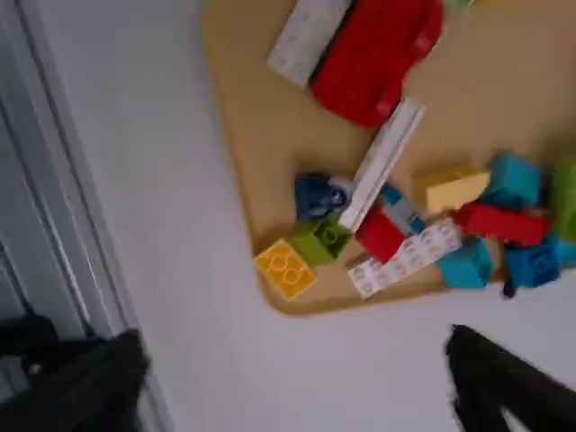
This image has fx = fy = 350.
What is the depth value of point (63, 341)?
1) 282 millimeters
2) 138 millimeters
1
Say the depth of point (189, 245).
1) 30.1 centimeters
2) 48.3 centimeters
1
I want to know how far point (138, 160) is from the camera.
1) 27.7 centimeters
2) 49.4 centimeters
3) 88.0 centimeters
1
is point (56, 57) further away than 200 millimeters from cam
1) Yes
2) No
1
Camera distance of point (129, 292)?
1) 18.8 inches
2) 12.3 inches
2
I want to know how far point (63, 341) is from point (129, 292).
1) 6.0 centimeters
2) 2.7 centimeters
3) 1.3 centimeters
1
